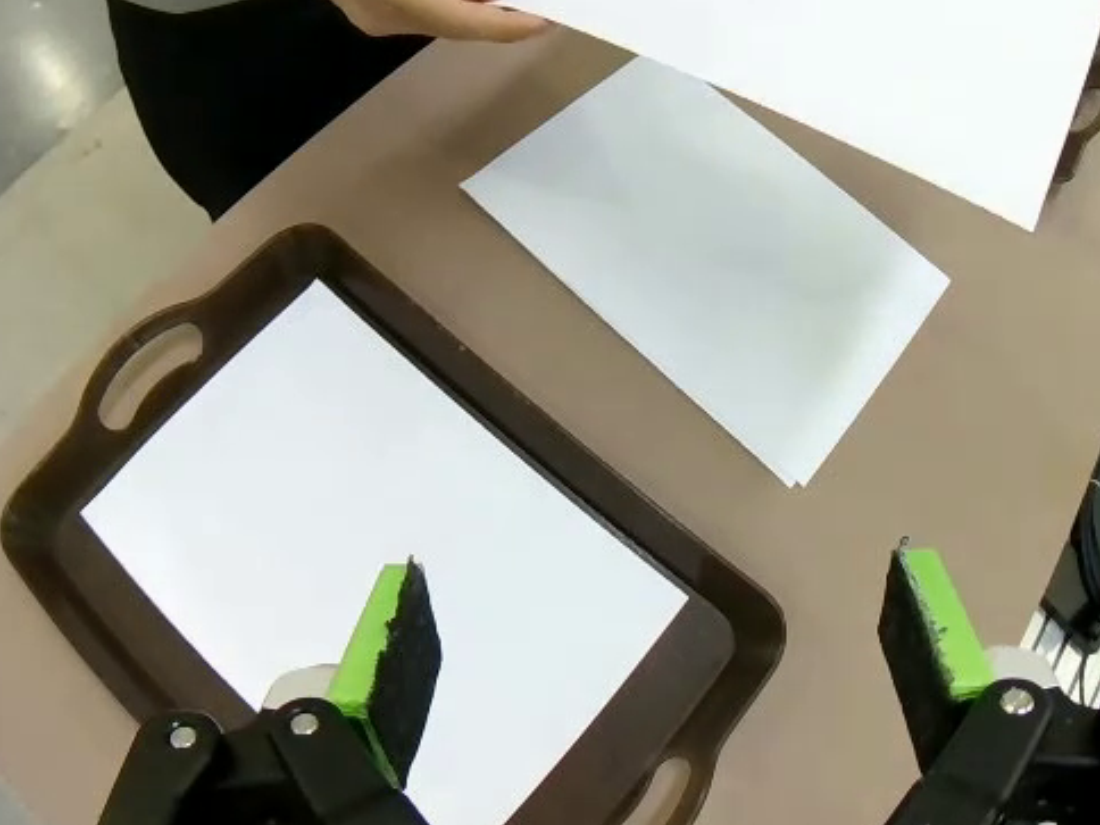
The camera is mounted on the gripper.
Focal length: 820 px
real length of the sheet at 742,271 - 29.6 centimetres
